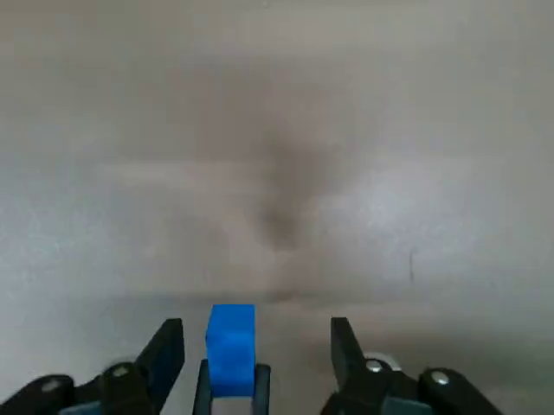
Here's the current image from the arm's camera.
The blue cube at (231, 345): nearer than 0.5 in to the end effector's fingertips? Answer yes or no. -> No.
